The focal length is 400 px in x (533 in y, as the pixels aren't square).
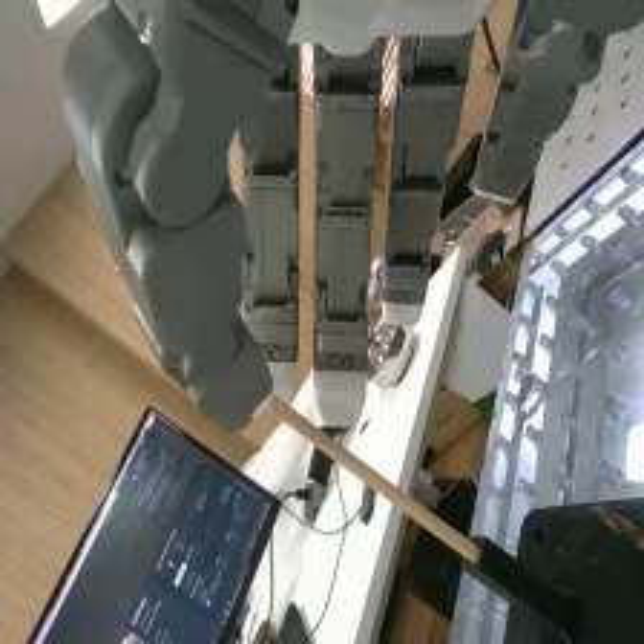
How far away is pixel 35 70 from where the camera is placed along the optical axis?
6.675 feet

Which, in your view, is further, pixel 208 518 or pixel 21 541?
pixel 21 541

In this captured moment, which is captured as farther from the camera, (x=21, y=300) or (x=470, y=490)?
(x=21, y=300)

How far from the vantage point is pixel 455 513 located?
0.87 meters

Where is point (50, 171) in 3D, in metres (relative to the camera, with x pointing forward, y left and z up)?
(2.446, 1.727, 0.705)

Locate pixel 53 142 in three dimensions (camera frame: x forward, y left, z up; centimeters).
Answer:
(235.9, 164.9, 81.1)

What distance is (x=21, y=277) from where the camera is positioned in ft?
8.38

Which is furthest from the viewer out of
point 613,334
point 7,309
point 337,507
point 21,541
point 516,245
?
point 7,309

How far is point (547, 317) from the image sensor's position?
0.876 feet

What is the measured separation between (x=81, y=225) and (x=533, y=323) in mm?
2818

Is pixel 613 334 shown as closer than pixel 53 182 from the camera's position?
Yes

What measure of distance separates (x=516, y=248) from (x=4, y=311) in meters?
3.03

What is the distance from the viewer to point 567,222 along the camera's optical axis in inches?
11.37

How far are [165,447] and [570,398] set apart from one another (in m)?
0.80

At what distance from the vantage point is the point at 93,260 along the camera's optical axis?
2.45 m

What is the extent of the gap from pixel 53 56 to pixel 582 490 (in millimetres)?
2716

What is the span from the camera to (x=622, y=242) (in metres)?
0.23

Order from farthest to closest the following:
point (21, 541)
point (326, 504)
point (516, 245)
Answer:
point (21, 541)
point (516, 245)
point (326, 504)

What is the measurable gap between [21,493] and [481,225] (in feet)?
9.41

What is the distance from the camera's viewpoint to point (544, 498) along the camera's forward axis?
0.21 metres

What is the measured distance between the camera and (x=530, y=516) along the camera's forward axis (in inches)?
7.62

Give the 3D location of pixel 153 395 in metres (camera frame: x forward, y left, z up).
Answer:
(2.596, 1.139, -0.374)

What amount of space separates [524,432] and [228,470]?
0.70 metres
